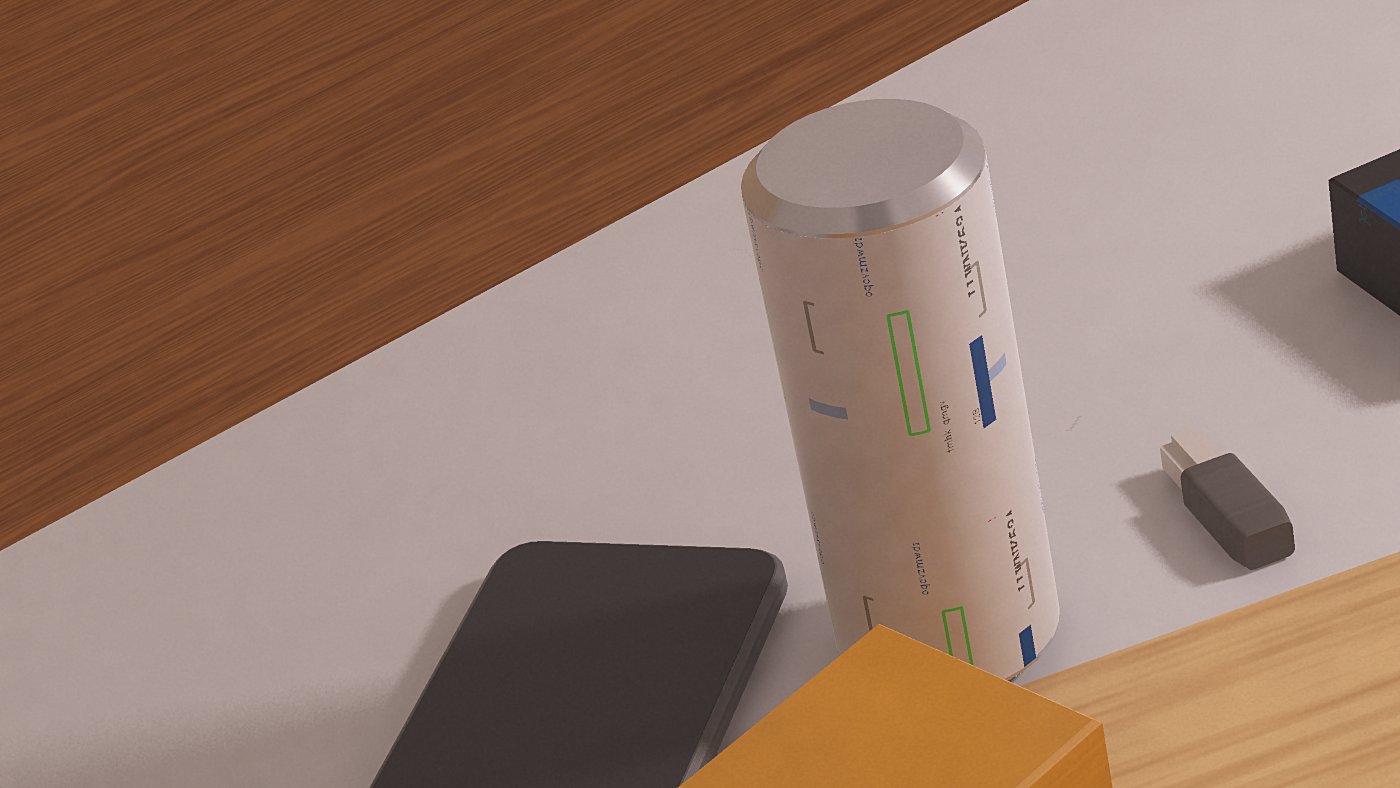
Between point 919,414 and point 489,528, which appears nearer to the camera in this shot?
point 919,414

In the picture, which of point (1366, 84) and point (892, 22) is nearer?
point (1366, 84)

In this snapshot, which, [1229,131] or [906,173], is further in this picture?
[1229,131]

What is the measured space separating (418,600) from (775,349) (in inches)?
6.01

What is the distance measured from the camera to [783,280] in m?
0.70

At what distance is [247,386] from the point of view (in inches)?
98.75

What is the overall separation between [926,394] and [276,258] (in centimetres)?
200.0

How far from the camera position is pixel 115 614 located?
33.52 inches

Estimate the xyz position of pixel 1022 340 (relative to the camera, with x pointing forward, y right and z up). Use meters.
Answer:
(0.878, 0.086, 0.014)

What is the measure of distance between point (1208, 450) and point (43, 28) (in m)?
2.46

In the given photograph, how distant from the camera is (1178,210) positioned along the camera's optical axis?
0.92 m

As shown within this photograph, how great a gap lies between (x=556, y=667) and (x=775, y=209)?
5.73 inches

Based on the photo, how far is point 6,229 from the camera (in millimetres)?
2793

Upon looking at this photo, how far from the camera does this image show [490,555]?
84.2 cm

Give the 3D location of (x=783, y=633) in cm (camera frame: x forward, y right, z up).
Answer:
(79.2, 2.0, -5.8)

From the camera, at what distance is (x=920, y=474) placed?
28.22 inches

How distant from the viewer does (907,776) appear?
0.66 m

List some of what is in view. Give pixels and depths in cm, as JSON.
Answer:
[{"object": "plug", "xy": [1228, 500], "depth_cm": 78.2}]
